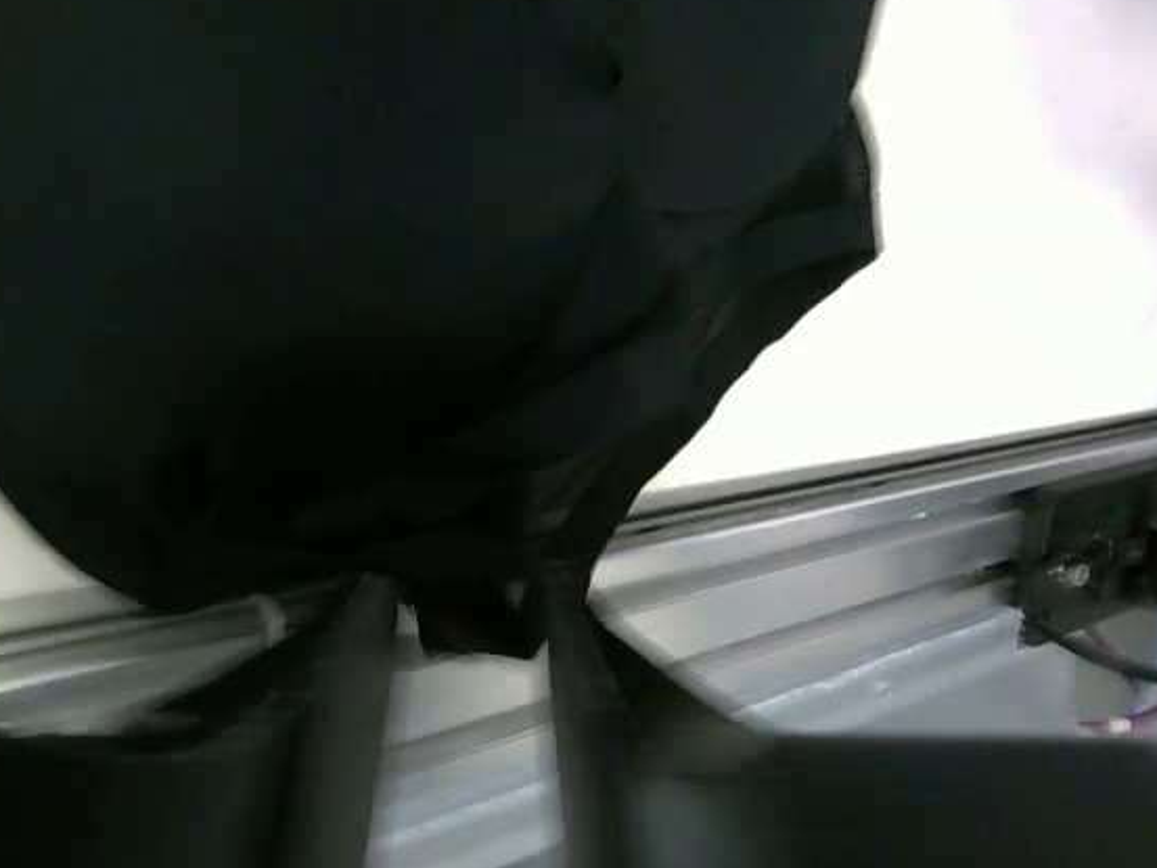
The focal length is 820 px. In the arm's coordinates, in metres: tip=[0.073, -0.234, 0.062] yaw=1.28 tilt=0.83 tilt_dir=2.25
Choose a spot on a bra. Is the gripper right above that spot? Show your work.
Bra: pixel (360, 239)
Spot straight below the gripper: (379, 518)
Gap right in the image ≈ -0.004 m
Gap up in the image ≈ 0.060 m
Image right, in the arm's axes = (cos(yaw), sin(yaw)) = (cos(1.28), sin(1.28)) = (0.287, 0.958)
Image up, in the arm's axes = (-sin(yaw), cos(yaw)) = (-0.958, 0.287)
Move = gap right × image right + gap up × image up = -0.004 × (0.287, 0.958) + 0.060 × (-0.958, 0.287) = (-0.059, 0.013) m
Target = tip + move = (0.073, -0.234) + (-0.059, 0.013) = (0.014, -0.221) m
Length of the move = √((-0.059)² + 0.013²) = 0.060 m
Lined up (within 0.02 m)? 0.060 ≥ 0.02, so no
